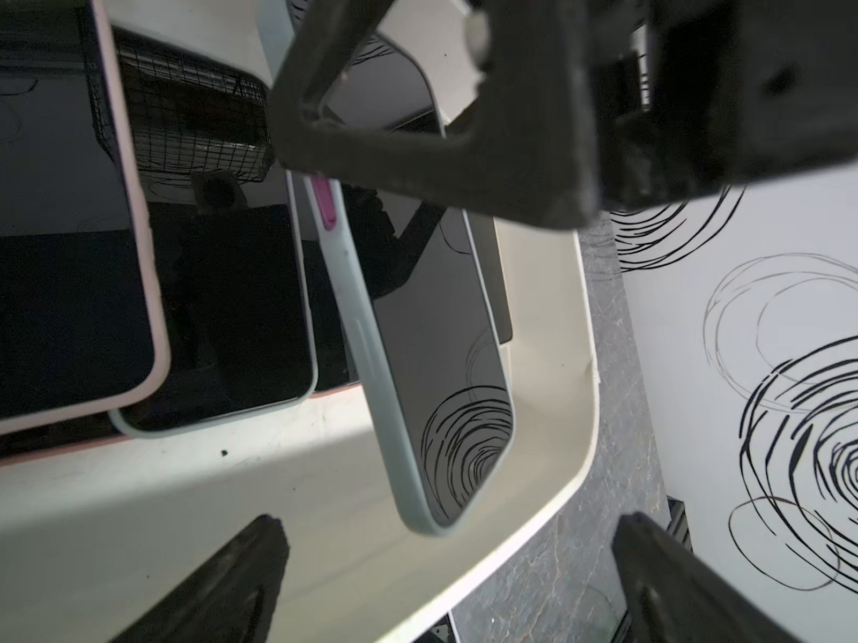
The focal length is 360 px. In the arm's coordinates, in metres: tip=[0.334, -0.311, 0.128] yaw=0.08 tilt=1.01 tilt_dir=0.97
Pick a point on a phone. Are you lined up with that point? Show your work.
Phone: at (53, 346)
Spot straight below the gripper: (279, 481)
Error right in the picture ~ -0.083 m
Error up in the picture ~ 0.046 m
Picture right, in the arm's axes = (cos(yaw), sin(yaw)) = (cos(0.08), sin(0.08)) = (0.997, 0.080)
Picture up, in the arm's axes = (-sin(yaw), cos(yaw)) = (-0.080, 0.997)
Move = error right * picture right + error up * picture up = -0.083 * (0.997, 0.080) + 0.046 * (-0.080, 0.997) = (-0.086, 0.039) m
Target = tip + move = (0.334, -0.311) + (-0.086, 0.039) = (0.248, -0.272) m
Distance to move = sqrt((-0.086)**2 + 0.039**2) = 0.094 m
Lined up (within 0.02 m)? 0.094 >= 0.02, so no
